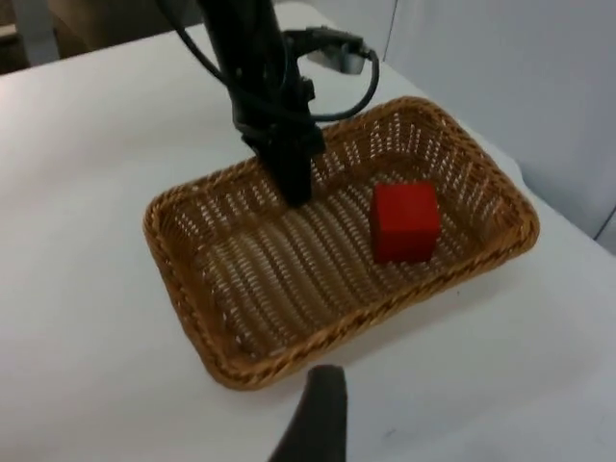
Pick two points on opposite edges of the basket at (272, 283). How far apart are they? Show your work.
True size ≈ 33.9 cm
Opposite edges: (176, 309), (483, 151)
Size in the image = √((483 - 176)² + (309 - 151)²) = 345 px
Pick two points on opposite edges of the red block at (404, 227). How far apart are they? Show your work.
True size ≈ 7.7 cm
Opposite edges: (403, 184), (406, 261)
Size in the image = √((406 - 403)² + (261 - 184)²) = 77 px
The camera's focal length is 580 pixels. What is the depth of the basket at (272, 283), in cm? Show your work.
Depth = focal length · true size / size in the image = 580 · 33.9 / 345 = 57.0 cm
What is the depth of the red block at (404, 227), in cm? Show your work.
Depth = focal length · true size / size in the image = 580 · 7.7 / 77 = 58.0 cm
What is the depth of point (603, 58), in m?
0.632
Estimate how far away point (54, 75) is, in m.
0.802
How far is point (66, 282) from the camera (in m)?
0.575
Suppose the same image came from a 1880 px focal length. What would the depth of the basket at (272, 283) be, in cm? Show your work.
Depth = focal length · true size / size in the image = 1880 · 33.9 / 345 = 184.7 cm
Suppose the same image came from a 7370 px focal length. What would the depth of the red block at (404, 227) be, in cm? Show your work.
Depth = focal length · true size / size in the image = 7370 · 7.7 / 77 = 737.0 cm
